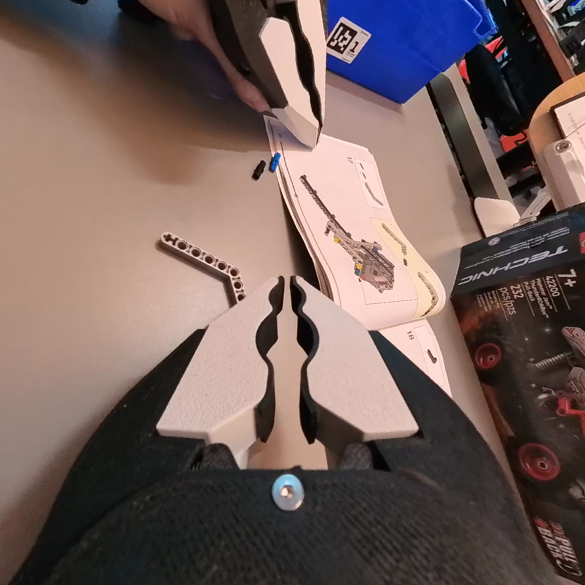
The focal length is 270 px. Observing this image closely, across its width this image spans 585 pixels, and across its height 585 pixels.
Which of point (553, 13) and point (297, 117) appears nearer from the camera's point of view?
point (297, 117)

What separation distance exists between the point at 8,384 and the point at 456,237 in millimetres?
413

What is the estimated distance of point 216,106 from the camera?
0.205 m

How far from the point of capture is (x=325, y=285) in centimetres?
17.8

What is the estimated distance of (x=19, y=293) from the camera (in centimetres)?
11.5

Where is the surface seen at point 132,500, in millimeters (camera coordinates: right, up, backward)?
(-28, -37, -47)

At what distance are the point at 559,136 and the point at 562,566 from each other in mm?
420

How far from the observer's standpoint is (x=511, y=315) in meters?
0.252

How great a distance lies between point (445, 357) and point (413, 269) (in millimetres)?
97

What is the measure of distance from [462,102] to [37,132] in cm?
63.3

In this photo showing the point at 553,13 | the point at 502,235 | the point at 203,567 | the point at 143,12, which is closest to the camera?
the point at 203,567

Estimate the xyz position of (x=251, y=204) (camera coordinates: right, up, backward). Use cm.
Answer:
(-2.8, 6.2, -19.5)

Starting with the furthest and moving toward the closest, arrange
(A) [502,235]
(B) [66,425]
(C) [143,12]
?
(A) [502,235] > (C) [143,12] > (B) [66,425]

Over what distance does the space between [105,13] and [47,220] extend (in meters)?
0.153

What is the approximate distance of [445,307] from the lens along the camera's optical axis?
0.942 feet

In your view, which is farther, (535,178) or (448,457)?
(535,178)

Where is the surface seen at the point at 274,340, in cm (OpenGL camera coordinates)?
(-0.7, -1.9, -10.9)

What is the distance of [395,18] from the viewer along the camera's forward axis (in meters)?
0.262

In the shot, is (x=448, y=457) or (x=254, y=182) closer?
(x=448, y=457)

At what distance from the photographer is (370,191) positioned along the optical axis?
0.275m

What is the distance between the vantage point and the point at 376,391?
73 mm

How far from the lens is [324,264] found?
0.599 ft

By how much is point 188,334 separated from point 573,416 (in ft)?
1.004
